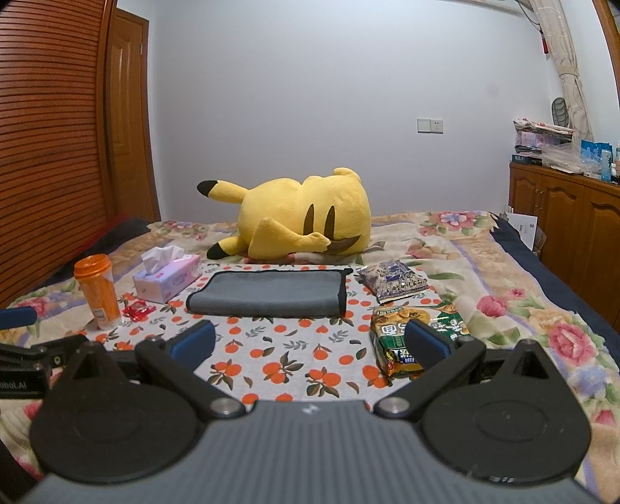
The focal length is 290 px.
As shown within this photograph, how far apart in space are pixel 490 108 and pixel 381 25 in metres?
0.897

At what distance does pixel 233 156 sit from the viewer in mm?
1825

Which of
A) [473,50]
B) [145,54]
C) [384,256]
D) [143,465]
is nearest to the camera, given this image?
[143,465]

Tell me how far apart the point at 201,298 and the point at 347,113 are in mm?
1534

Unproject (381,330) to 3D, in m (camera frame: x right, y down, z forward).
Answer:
(0.096, 0.104, 0.378)

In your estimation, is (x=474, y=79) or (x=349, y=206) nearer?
(x=349, y=206)

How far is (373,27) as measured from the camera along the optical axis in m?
1.387

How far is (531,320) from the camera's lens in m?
0.426

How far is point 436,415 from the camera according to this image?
49 millimetres

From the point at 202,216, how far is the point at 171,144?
0.615 meters

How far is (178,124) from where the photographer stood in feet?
5.852

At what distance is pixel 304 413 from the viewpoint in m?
0.054

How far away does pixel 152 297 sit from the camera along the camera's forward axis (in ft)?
1.801

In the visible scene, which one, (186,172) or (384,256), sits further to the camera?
(186,172)

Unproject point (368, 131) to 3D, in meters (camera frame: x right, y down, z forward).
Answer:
(0.354, -0.768, 1.648)

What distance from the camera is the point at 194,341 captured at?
10.5 centimetres

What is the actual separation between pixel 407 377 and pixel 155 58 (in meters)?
2.516

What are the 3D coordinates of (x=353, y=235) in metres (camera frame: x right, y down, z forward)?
(0.111, -0.052, 0.759)

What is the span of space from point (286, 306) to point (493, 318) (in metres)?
0.391

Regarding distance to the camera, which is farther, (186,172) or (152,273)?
(186,172)

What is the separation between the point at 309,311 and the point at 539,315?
0.467 meters

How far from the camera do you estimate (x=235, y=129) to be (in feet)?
5.755

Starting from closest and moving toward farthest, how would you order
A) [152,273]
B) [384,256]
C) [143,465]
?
[143,465] < [152,273] < [384,256]
